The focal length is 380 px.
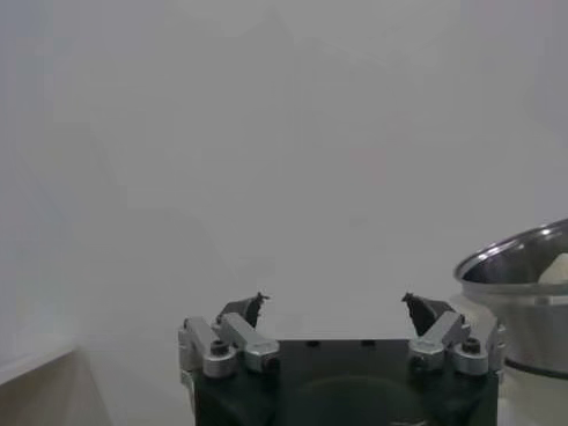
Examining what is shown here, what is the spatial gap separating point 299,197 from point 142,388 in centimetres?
44.4

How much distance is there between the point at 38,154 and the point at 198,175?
0.30 meters

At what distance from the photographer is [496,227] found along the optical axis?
62.1 cm

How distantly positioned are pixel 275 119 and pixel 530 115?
440 millimetres

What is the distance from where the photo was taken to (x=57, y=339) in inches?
28.41

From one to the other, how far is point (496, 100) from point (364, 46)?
0.24 m

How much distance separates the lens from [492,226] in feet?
2.04

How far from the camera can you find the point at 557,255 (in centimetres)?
42.4

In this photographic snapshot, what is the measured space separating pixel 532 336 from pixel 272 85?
54.0 centimetres

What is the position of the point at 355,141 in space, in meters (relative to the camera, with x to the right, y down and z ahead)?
(0.123, -0.121, 0.642)

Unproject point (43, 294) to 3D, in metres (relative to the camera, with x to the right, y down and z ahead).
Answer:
(-0.435, 0.148, 0.722)

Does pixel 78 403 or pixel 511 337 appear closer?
pixel 511 337

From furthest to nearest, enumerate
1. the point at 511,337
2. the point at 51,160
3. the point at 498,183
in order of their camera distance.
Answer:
the point at 51,160, the point at 498,183, the point at 511,337

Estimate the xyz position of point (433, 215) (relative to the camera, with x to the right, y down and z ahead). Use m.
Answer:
(0.255, 0.005, 0.629)

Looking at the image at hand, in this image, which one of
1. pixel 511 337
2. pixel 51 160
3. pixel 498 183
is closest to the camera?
pixel 511 337

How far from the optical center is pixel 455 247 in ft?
2.06

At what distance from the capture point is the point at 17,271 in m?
0.73

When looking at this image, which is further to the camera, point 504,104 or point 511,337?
point 504,104

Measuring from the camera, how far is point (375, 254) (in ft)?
2.10

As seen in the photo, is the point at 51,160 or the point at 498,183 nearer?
the point at 498,183

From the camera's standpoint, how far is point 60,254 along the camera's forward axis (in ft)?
2.35

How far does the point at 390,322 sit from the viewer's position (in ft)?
2.10

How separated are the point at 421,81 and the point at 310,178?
0.25 meters
